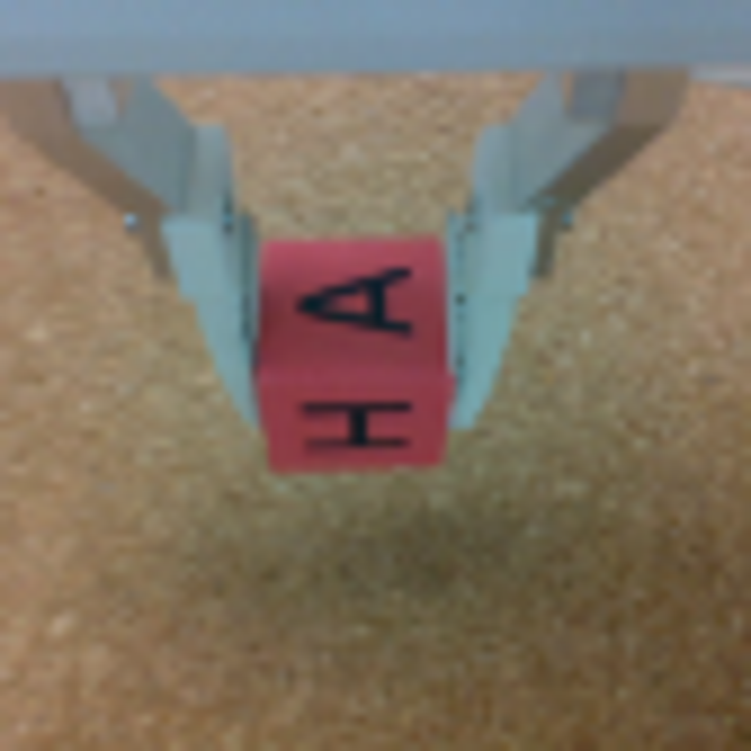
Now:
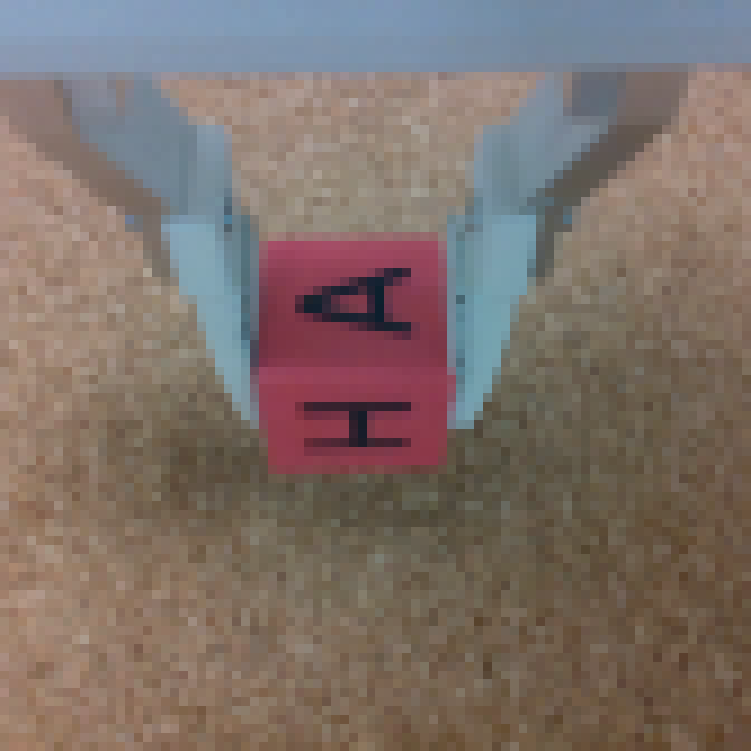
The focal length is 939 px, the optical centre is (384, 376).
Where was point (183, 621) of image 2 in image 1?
[380, 554]
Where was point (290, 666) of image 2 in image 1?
[459, 601]
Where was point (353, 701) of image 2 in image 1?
[505, 635]
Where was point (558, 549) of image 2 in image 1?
[678, 548]
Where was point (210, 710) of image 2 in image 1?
[397, 623]
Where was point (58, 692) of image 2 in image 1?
[285, 590]
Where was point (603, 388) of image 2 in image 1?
[729, 426]
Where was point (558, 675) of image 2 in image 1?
[668, 643]
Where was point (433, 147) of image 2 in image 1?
[607, 205]
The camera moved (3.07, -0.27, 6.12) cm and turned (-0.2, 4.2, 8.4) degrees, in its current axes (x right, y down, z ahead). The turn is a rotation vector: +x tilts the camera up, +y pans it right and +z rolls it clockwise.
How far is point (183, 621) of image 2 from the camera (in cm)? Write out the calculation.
Match in image 1: (380, 554)
Lens distortion: small
With the camera's turn undone = (380, 554) rotated by (0.2, -4.2, -8.4) degrees = (337, 555)
Shift in x = 337 − 183 = 154 px
Pixels from centre = 337 − 384 = -47 px
Depth = (focal length × move right − pixels from centre × move ahead) / shift = (939 × 3.07 − (-47) × 6.12) / 154 = (2882.73 − (-287.64)) / 154 = 3170.37 / 154 = 20.6 cm
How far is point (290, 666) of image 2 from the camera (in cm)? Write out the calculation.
Match in image 1: (459, 601)
Lens distortion: small
With the camera's turn undone = (459, 601) rotated by (0.2, -4.2, -8.4) degrees = (422, 588)
Shift in x = 422 − 290 = 132 px
Pixels from centre = 422 − 384 = 38 px
Depth = (focal length × move right − pixels from centre × move ahead) / shift = (939 × 3.07 − 38 × 6.12) / 132 = (2882.73 − 232.56) / 132 = 2650.17 / 132 = 20.1 cm
